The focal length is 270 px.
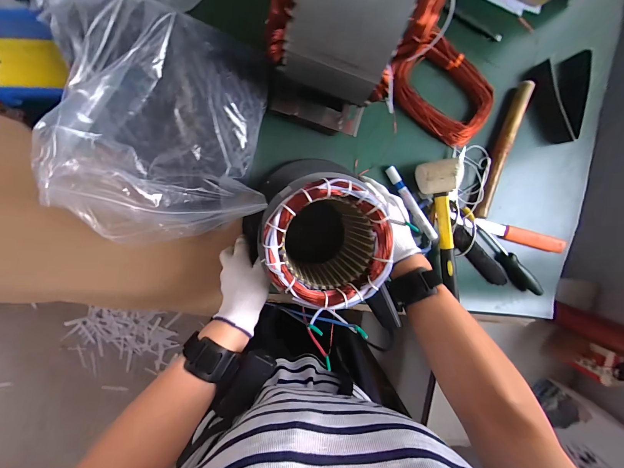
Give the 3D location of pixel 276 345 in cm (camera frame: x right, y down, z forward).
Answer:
(-6.8, 21.4, 51.6)

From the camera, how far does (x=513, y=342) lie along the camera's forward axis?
818 mm

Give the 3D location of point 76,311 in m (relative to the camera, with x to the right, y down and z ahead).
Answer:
(-1.022, 0.336, 1.166)

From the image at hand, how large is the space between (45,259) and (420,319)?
0.595 metres

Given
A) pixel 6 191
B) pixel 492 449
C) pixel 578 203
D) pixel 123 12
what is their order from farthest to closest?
pixel 578 203 → pixel 6 191 → pixel 123 12 → pixel 492 449

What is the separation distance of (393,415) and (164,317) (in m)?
1.266

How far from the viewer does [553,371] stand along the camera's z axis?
0.817 m

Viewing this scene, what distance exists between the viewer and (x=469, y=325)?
300mm

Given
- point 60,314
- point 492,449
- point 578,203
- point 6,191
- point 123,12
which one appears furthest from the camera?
point 60,314

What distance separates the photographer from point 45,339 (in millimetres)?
1176

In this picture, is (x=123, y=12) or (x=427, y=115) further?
(x=427, y=115)

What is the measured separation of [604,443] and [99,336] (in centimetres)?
174.1

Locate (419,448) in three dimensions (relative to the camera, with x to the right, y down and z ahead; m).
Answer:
(0.080, 0.159, 0.199)

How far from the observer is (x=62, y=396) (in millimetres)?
1247

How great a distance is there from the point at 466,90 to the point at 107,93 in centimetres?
50.5

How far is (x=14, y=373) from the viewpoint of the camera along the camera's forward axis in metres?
1.203

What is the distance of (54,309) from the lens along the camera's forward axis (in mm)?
1156

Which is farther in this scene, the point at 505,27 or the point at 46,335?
the point at 46,335

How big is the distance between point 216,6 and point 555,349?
121.1cm

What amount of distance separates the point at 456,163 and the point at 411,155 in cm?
6.8

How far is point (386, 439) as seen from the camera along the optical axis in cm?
20.5

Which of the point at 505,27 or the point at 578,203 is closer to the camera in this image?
the point at 505,27

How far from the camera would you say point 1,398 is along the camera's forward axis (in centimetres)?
123.3
